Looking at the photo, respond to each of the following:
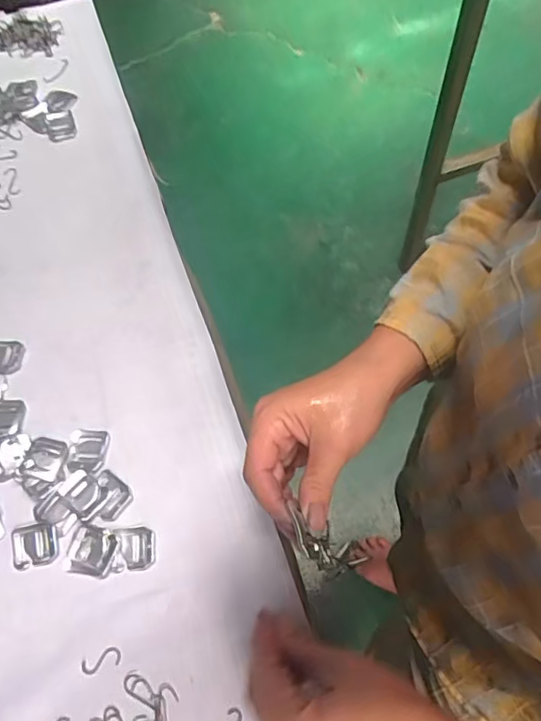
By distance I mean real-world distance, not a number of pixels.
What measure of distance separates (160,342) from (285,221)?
1154 mm

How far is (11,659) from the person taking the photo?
0.38 meters

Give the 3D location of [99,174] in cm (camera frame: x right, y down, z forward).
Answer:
(-18.3, -19.8, 60.5)

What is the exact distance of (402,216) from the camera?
5.175 ft

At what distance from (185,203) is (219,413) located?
45.59 inches

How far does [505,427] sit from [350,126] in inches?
64.53

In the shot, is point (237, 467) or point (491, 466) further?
point (237, 467)

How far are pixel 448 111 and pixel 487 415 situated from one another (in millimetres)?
933

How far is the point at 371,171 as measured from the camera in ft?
5.44

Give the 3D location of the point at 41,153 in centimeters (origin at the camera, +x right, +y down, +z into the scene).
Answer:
(-24.5, -22.0, 60.4)

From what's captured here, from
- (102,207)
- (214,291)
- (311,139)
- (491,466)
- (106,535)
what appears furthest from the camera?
(311,139)

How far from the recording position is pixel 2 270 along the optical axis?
1.761ft

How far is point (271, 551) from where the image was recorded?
407mm

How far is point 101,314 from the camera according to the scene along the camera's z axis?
510 millimetres

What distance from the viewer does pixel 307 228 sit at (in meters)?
1.59

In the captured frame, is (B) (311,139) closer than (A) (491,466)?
No

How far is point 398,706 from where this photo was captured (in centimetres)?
27.0

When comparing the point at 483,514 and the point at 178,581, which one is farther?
the point at 178,581

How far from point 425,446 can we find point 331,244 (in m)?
1.24

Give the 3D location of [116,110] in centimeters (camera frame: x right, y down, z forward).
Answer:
(-17.9, -29.0, 66.0)

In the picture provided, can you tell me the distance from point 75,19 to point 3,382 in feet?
1.65

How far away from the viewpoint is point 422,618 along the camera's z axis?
17.79 inches

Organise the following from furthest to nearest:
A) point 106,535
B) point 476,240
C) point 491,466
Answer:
1. point 106,535
2. point 476,240
3. point 491,466
